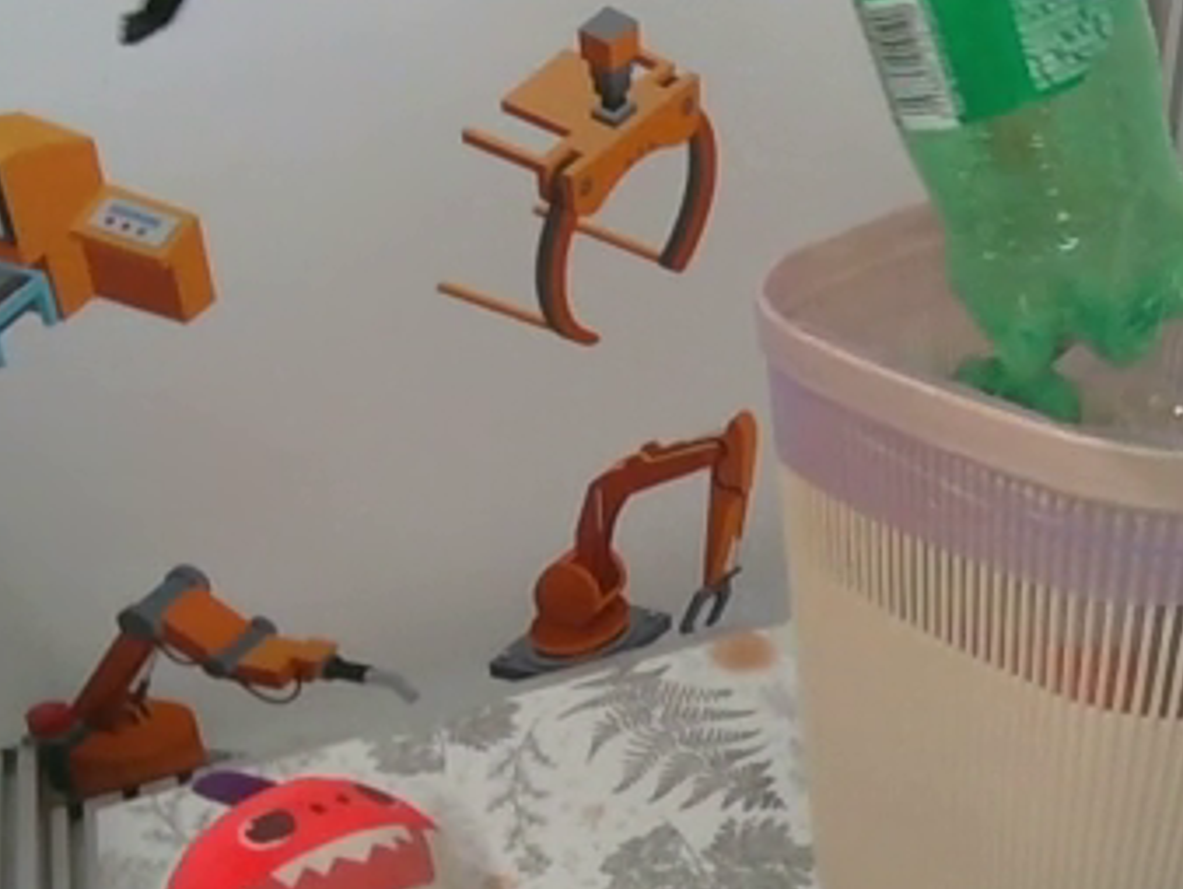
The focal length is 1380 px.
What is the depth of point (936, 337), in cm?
61.4
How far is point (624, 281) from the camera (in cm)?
80.1
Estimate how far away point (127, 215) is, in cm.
68.1
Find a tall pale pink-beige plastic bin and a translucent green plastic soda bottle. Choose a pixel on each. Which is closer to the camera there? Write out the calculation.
Tall pale pink-beige plastic bin: at (1114, 719), depth ≈ 46.0 cm
Translucent green plastic soda bottle: at (1009, 54), depth ≈ 29.2 cm
Comparison: 29.2 < 46.0
Answer: translucent green plastic soda bottle
